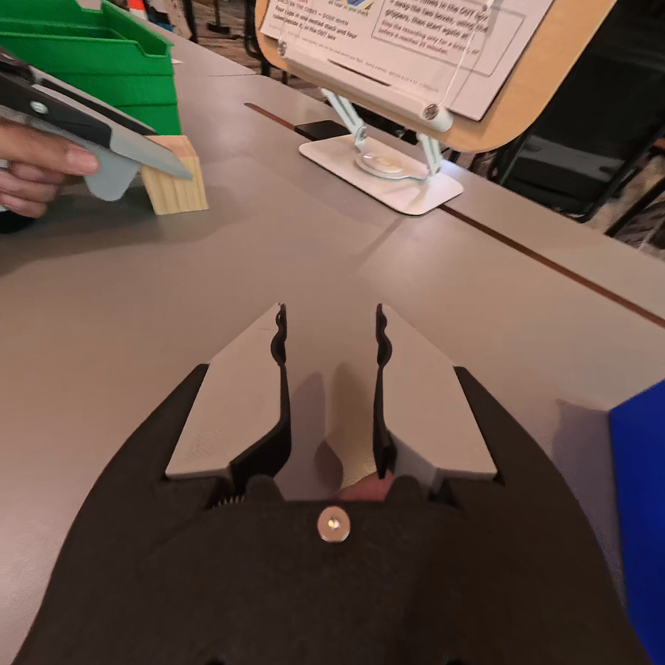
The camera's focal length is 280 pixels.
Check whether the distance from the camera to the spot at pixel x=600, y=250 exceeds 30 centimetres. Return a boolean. True
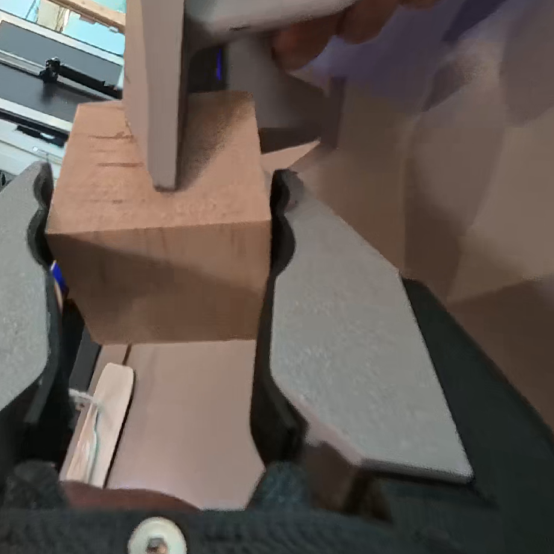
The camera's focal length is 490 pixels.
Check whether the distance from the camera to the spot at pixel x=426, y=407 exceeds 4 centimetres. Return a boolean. True
